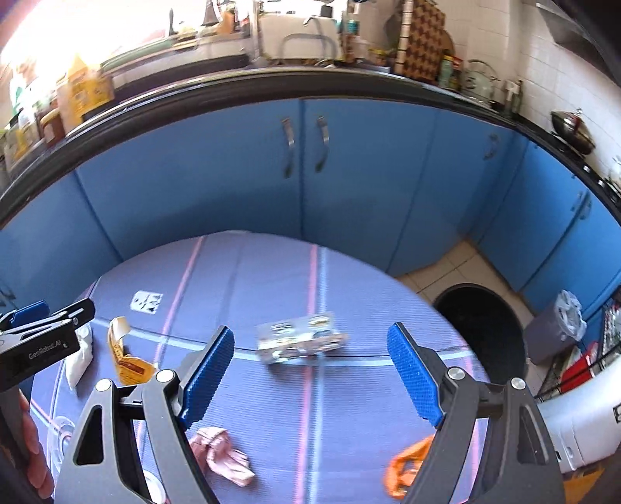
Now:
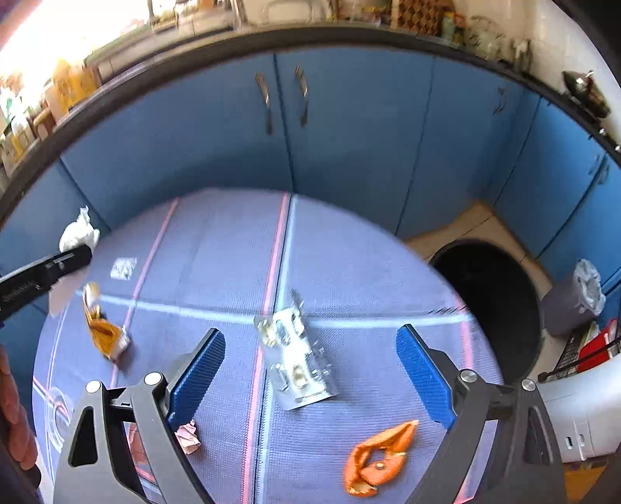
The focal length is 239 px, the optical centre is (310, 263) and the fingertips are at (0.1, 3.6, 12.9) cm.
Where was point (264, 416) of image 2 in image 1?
[313, 444]
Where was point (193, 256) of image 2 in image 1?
[227, 298]
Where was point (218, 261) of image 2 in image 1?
[255, 304]
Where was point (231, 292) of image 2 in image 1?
[271, 335]
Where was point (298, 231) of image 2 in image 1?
[330, 281]
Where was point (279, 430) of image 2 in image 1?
[326, 454]
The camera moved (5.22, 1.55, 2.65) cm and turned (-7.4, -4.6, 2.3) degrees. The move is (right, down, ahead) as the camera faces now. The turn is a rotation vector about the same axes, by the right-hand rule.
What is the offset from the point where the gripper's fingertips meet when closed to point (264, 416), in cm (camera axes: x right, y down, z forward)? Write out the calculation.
Match in image 1: (313, 444)
Lens distortion: too large to triangulate
Estimated depth ≈ 14.0 cm
Right of the camera ≈ -3.2 cm
Down from the camera ≈ 10.7 cm
From the fingertips = (right, down, depth) - fingertips = (-3.2, 10.7, 14.0) - (0.1, 3.6, 12.9) = (-3.3, 7.1, 1.1) cm
Between the fingers? no
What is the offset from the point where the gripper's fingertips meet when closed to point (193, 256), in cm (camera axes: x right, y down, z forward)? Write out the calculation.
Match in image 1: (227, 298)
Lens distortion: too large to triangulate
Estimated depth ≈ 22.0 cm
Right of the camera ≈ -11.8 cm
Down from the camera ≈ -0.7 cm
From the fingertips = (right, down, depth) - fingertips = (-11.8, -0.7, 22.0) - (0.1, 3.6, 12.9) = (-11.9, -4.3, 9.1) cm
Between the fingers? no
